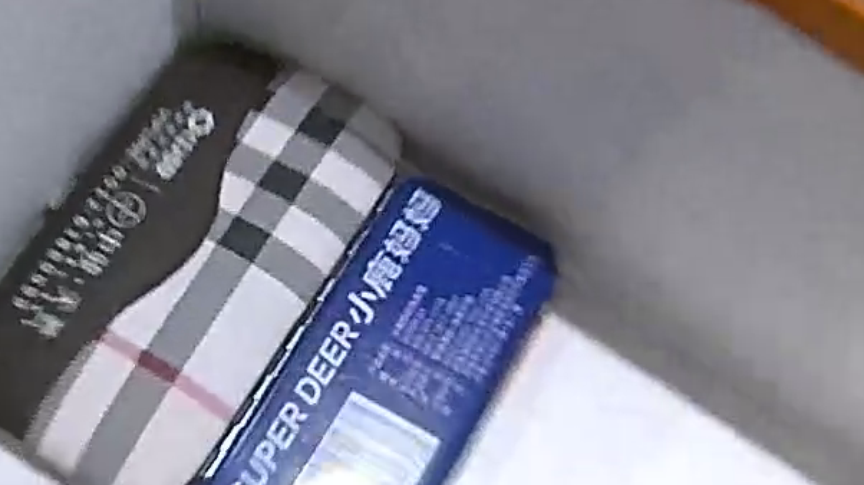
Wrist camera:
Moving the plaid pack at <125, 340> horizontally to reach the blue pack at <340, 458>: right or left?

right

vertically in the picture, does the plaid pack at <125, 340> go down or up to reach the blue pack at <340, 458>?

down

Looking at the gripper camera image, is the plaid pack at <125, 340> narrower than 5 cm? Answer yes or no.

no

